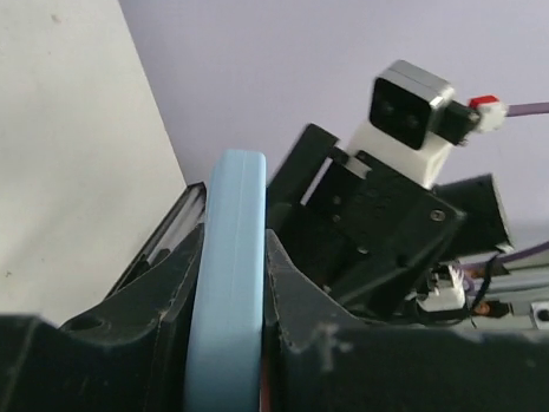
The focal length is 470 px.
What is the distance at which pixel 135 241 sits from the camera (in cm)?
63.8

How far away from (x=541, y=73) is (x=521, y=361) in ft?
2.780

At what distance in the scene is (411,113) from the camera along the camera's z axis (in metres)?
0.271

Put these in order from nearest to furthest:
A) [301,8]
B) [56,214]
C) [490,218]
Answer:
[490,218] → [56,214] → [301,8]

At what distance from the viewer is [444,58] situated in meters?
0.740

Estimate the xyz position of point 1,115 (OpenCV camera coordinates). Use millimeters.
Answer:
(-268, -89, 436)

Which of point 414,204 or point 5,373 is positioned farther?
point 414,204

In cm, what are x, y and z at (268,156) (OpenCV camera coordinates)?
(-1.1, -9.1, 84.2)

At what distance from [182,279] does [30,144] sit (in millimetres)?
445

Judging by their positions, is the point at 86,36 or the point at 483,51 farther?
the point at 483,51

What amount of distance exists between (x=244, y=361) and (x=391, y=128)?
0.235m

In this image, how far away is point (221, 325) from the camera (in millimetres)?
83

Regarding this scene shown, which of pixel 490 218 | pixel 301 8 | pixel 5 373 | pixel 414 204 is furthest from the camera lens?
pixel 301 8

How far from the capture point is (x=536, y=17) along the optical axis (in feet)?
2.302

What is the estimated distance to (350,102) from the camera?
78.2cm

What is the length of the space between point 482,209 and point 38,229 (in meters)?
0.409

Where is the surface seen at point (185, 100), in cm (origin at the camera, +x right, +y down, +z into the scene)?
(-15.5, -18.4, 80.0)

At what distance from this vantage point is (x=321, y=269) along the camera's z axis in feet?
0.931

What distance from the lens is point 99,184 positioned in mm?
577

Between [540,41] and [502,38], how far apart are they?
57mm

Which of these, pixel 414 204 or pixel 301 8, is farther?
pixel 301 8

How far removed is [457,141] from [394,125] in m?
0.037

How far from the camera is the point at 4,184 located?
42.8 centimetres
